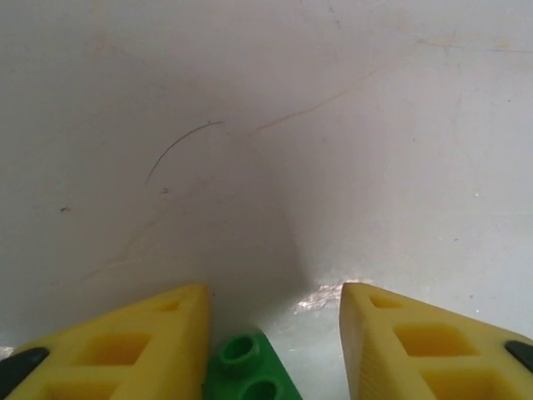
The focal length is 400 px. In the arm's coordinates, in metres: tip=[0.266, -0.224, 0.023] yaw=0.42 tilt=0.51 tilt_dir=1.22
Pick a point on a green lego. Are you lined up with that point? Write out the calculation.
Green lego: at (246, 371)
Spot straight below the gripper: (264, 291)
Gap right in the image: about -0.008 m
Gap up in the image: about -0.012 m
Image right, in the arm's axes = (cos(yaw), sin(yaw)) = (cos(0.42), sin(0.42)) = (0.913, 0.408)
Image up, in the arm's axes = (-sin(yaw), cos(yaw)) = (-0.408, 0.913)
Move = gap right * image right + gap up * image up = -0.008 * (0.913, 0.408) + (-0.012) * (-0.408, 0.913) = (-0.002, -0.014) m
New position = tip + move = (0.266, -0.224) + (-0.002, -0.014) = (0.264, -0.238) m
Length of the move = sqrt((-0.002)^2 + (-0.014)^2) = 0.014 m
Lined up (within 0.02 m)? 0.014 < 0.02, so yes
